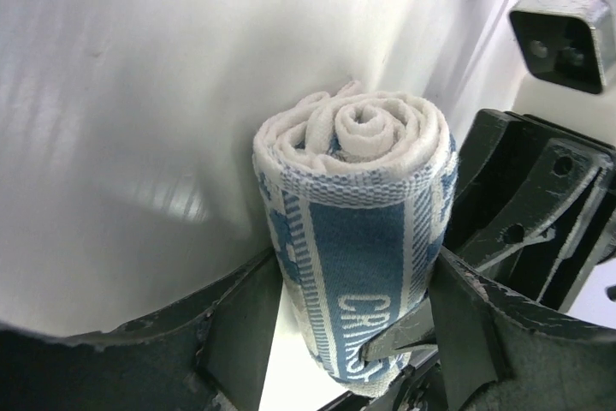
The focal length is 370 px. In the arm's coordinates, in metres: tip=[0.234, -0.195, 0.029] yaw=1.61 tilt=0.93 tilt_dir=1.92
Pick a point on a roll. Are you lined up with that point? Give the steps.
Roll: pixel (357, 188)
Where the gripper would land if it went straight down: (307, 228)
Gap right in the picture ≈ -0.023 m (measured in the arm's xy plane; from this camera angle, the point appears right of the landing spot)
Gap up in the picture ≈ 0.051 m
Picture right, in the arm's axes = (cos(yaw), sin(yaw)) = (cos(1.61), sin(1.61)) = (-0.039, 0.999)
Picture up, in the arm's axes = (-sin(yaw), cos(yaw)) = (-0.999, -0.039)
Move = gap right · picture right + gap up · picture up = -0.023 · (-0.039, 0.999) + 0.051 · (-0.999, -0.039) = (-0.050, -0.025) m
Goal = tip + move = (0.234, -0.195) + (-0.050, -0.025) = (0.184, -0.220) m
Length of the move = √((-0.050)² + (-0.025)²) = 0.056 m
Lined up (within 0.02 m)? 0.056 ≥ 0.02, so no
